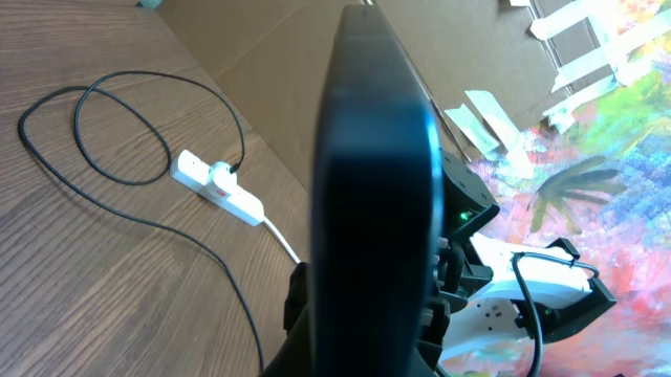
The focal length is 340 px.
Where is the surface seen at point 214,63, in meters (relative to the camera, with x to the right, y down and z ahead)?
(-0.322, -0.332, 0.894)

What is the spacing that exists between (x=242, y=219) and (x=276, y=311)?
0.626 ft

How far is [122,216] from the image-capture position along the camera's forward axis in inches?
17.98

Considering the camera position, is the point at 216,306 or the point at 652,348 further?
the point at 652,348

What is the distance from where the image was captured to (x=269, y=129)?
0.96 metres

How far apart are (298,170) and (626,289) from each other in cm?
118.2

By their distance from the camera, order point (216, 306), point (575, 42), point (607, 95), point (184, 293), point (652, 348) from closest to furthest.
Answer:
point (184, 293) → point (216, 306) → point (575, 42) → point (607, 95) → point (652, 348)

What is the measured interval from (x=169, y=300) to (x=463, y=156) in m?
0.81

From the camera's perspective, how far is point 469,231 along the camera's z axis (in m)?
0.28

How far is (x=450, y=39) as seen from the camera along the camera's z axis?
834mm

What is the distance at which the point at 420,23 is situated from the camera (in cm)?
82.2

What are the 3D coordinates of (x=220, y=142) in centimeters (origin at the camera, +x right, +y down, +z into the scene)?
(-26.3, -10.5, 77.3)

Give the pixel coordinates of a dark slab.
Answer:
[377, 178]

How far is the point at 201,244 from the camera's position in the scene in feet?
1.81

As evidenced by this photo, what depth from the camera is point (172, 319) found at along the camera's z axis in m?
0.44

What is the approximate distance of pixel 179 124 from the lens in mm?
680

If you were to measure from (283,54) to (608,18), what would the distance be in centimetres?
78.6

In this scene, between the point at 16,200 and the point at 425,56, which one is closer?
the point at 16,200
